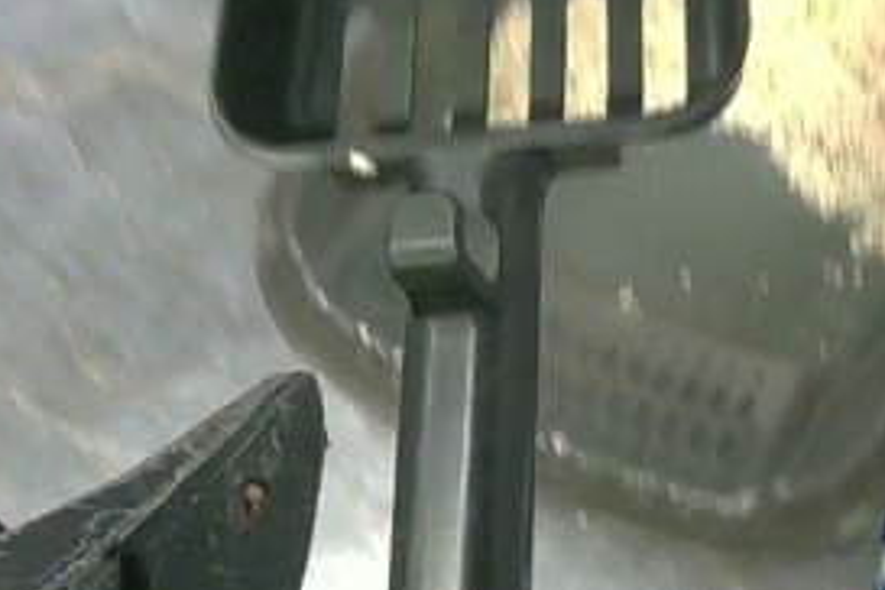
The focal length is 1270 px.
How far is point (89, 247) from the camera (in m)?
0.545
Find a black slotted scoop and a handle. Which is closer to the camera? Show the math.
Black slotted scoop: pixel (461, 14), depth ~ 23.8 cm
Handle: pixel (468, 231), depth ~ 20.3 cm
Compare the depths: 20.3 < 23.8
Closer: handle
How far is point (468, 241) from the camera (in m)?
0.202
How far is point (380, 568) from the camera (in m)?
0.481
